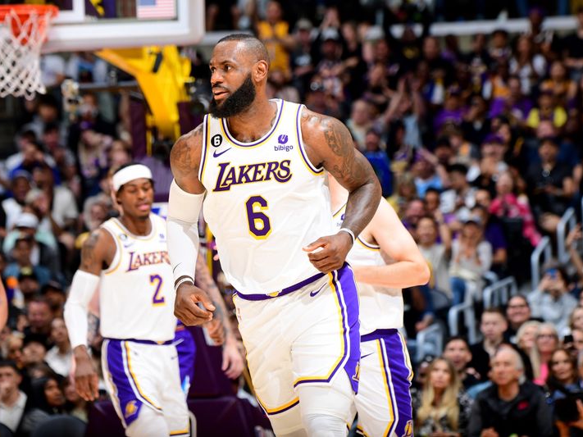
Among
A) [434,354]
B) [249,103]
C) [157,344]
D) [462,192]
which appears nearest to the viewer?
[249,103]

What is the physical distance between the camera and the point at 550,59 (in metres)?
31.8

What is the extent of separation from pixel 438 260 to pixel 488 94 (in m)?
8.00

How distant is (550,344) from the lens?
1964cm

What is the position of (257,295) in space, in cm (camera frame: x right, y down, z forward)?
(-18, 40, 1116)

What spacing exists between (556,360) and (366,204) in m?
7.75

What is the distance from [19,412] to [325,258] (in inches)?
385

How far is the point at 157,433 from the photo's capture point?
14.4 meters

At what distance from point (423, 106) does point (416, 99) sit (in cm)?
16

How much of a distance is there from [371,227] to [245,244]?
226 centimetres

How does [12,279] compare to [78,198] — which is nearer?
[12,279]

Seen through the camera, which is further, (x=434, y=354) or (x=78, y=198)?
(x=78, y=198)

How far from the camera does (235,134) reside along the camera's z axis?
1118 cm

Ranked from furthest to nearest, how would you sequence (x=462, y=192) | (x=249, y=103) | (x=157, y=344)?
(x=462, y=192) > (x=157, y=344) > (x=249, y=103)

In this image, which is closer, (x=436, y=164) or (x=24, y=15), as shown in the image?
(x=24, y=15)

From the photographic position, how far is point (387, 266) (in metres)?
13.2

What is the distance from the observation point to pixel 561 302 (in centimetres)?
2296

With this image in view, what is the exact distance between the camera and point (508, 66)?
104 ft

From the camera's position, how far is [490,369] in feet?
62.4

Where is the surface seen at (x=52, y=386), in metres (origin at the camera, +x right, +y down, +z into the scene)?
(-2.22, 1.56, 19.89)

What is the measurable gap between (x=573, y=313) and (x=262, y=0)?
17.7 metres

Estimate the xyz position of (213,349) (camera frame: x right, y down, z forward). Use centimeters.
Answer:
(-66, 112, 1823)

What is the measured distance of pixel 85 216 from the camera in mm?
28012
